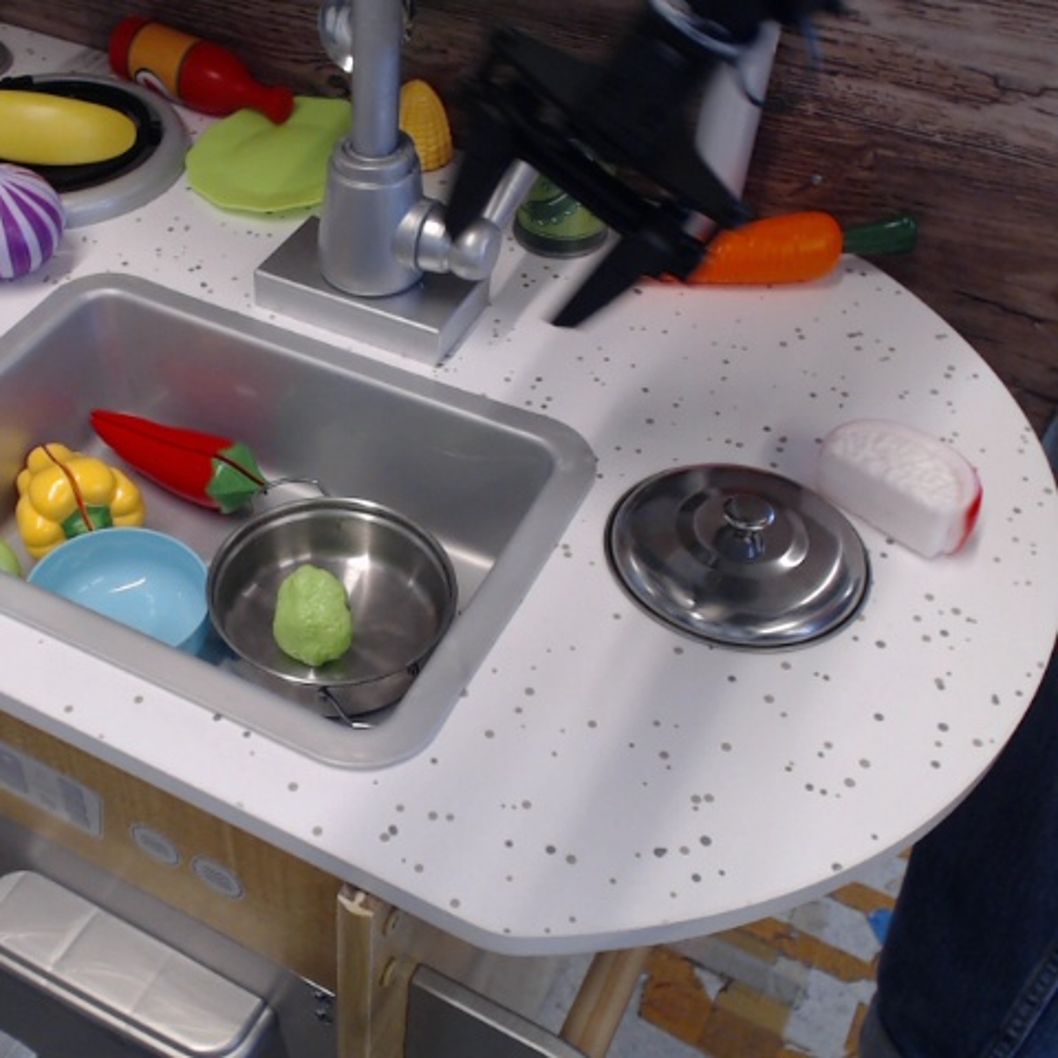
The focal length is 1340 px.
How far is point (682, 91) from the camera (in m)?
0.39
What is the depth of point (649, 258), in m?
0.43
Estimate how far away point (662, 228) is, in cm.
42.6
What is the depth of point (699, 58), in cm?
38.0
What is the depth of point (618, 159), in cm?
41.5
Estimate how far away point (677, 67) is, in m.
0.39
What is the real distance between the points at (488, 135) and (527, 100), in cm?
1.7
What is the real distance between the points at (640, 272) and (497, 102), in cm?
7.1
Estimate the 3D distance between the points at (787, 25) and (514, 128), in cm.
8.9
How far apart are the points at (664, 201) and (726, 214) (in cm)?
2.9
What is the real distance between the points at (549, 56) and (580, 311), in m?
0.08
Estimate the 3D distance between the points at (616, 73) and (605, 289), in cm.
7.1
